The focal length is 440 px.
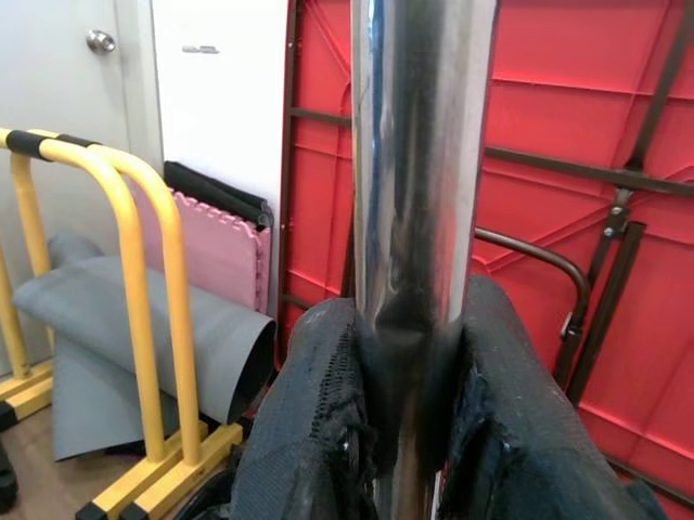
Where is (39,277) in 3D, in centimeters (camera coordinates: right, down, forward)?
(-75.7, 5.8, 108.9)

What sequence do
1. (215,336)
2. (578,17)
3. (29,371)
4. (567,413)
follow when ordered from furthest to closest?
1. (29,371)
2. (215,336)
3. (578,17)
4. (567,413)

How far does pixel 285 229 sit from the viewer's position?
989 mm

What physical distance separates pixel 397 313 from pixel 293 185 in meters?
0.91

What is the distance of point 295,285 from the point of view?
102.8cm

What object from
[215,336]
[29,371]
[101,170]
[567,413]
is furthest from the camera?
[29,371]

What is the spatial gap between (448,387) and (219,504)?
0.82 metres

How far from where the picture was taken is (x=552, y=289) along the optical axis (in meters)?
0.67

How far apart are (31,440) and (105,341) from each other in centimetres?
39.6

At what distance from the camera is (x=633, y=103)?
0.55 metres

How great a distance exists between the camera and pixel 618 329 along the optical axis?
25.10 inches

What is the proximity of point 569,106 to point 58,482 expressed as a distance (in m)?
1.30

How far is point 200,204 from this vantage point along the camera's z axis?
3.841 ft

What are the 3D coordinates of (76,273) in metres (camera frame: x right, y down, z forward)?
(-0.683, 0.048, 1.116)

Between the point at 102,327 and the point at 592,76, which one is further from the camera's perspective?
the point at 102,327

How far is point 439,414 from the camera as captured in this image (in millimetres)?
75

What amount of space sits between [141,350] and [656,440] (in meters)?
0.91

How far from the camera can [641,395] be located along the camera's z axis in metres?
0.64

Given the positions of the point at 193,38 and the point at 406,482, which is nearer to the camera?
the point at 406,482

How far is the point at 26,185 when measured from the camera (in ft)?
3.45

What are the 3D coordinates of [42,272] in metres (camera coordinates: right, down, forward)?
(-0.779, 0.046, 1.132)

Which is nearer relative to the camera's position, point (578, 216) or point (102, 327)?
point (578, 216)

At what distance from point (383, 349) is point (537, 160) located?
2.107ft
